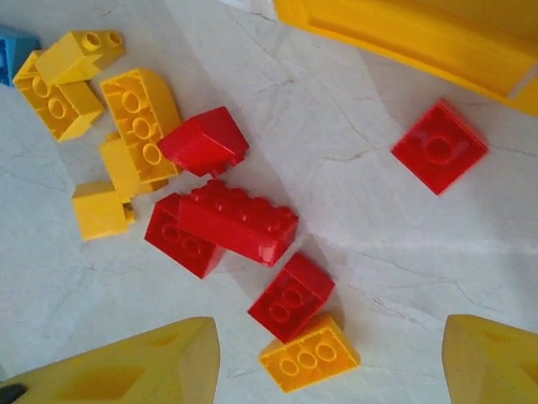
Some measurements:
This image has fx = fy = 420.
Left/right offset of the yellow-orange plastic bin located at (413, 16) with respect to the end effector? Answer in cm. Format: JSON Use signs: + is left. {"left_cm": -3.2}
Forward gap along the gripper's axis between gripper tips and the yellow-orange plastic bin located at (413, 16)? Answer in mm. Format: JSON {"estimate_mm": 102}
